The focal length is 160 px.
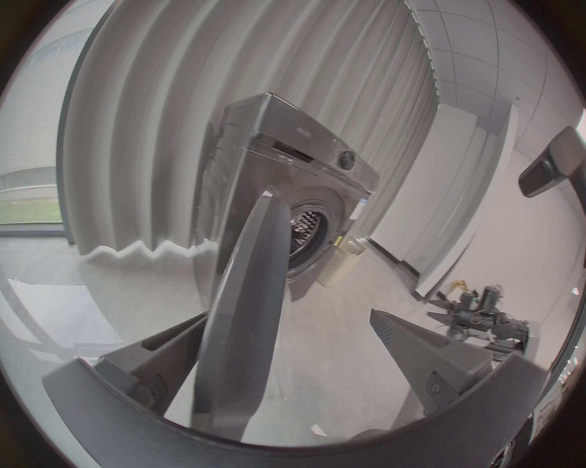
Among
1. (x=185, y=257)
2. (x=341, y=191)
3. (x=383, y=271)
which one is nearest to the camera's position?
(x=341, y=191)

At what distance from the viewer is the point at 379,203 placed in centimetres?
210.6

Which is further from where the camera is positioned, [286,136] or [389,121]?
[389,121]

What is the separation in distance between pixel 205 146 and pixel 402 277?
2673 mm

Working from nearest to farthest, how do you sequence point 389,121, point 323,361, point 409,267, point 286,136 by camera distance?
point 286,136 → point 323,361 → point 389,121 → point 409,267

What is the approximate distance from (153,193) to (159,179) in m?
0.073

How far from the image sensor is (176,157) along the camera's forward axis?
1.957 ft

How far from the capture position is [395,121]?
3.998 ft

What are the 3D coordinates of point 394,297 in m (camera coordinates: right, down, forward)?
(1.083, 0.684, 1.440)

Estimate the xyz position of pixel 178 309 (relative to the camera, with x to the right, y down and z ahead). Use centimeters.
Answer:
(-51.7, 34.4, 57.7)

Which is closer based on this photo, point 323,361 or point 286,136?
point 286,136

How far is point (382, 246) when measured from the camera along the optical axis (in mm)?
2607

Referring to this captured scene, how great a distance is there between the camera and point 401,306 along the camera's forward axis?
134.8 cm

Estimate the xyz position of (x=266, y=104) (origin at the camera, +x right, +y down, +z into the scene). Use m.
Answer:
(-0.049, -0.242, 0.245)

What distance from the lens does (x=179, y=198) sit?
705 millimetres

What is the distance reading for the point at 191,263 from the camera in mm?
827

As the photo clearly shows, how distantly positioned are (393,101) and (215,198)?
5.626ft

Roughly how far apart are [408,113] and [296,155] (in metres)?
1.962

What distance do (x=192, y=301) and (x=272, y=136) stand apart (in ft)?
2.528

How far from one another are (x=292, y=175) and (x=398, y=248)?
108.85 inches

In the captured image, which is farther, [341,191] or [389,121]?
[389,121]

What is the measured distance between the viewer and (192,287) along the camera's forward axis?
704mm

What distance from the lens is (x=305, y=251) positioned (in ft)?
2.397
